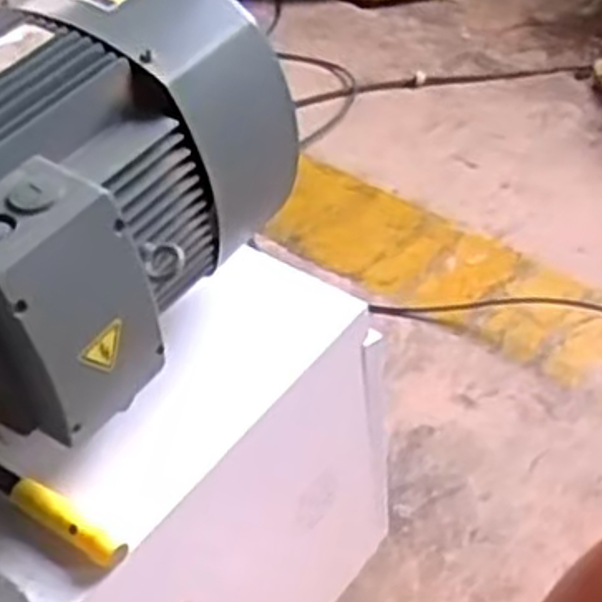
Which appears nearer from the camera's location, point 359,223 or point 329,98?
point 359,223

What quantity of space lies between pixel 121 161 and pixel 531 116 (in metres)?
1.838

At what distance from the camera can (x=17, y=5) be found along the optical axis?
89.8cm

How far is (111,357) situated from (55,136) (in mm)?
169

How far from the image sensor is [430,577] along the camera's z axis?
1.521 meters

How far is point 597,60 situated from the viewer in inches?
102.61

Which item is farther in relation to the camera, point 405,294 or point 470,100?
point 470,100

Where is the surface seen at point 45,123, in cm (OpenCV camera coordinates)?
(-18.8, -13.1, 78.3)

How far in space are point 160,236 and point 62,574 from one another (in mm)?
287

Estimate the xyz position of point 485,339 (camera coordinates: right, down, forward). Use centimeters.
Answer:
(33.8, 7.0, 188.4)

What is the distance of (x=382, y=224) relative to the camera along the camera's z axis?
7.389 ft

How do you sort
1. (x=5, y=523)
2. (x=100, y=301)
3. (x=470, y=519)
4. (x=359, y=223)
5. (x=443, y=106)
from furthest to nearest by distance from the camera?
(x=443, y=106)
(x=359, y=223)
(x=470, y=519)
(x=5, y=523)
(x=100, y=301)

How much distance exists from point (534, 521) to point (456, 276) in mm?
617

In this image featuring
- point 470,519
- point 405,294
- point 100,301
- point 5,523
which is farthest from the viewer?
point 405,294

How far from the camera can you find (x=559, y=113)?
97.02 inches

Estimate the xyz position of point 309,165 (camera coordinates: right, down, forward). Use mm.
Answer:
(20, -313, 2410)

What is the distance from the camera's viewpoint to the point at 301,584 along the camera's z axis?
119.6 cm

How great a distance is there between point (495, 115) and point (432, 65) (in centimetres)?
35.6

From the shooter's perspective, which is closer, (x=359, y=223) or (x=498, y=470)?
(x=498, y=470)

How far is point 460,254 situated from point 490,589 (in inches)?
31.67

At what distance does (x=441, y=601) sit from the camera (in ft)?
4.908

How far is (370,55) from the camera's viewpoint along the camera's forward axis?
282.4cm

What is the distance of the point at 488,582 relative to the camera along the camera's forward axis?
150.3 centimetres
